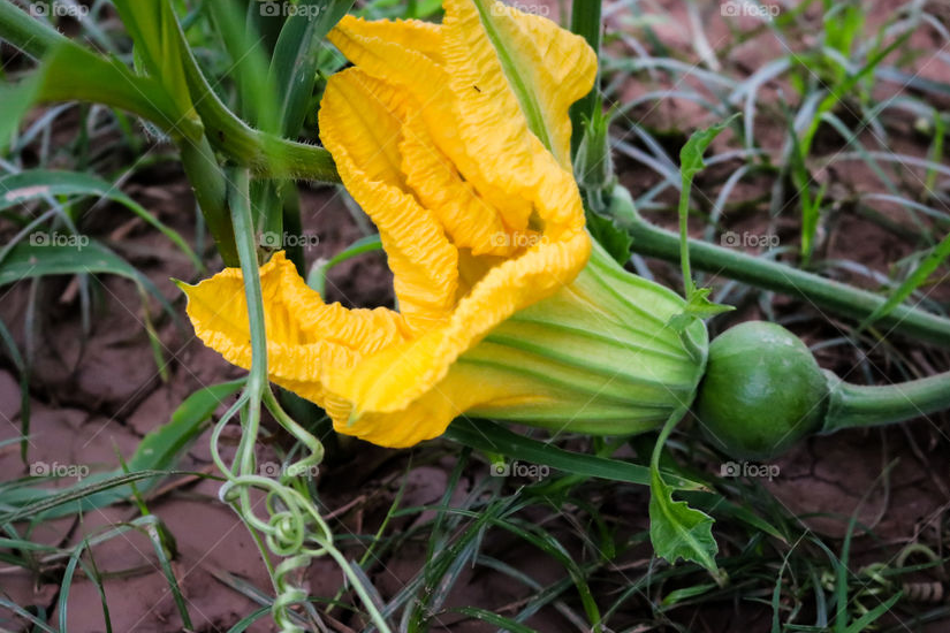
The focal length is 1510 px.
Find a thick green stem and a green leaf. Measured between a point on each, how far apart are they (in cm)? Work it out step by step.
Thick green stem: pixel (804, 284), depth ≈ 48.5 cm
Green leaf: pixel (593, 466), depth ≈ 42.4 cm
Difference across the image ≈ 8.8 cm
Depth difference = 48.5 - 42.4 = 6.1 cm
Distance = √(difference across the image² + depth difference²) = √(8.8² + 6.1²) = 10.7 cm
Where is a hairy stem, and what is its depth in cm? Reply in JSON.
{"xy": [922, 391], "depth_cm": 45.1}
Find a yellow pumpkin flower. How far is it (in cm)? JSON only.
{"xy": [465, 242], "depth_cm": 39.8}
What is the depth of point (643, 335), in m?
0.416
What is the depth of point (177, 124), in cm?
39.4
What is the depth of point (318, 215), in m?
0.573
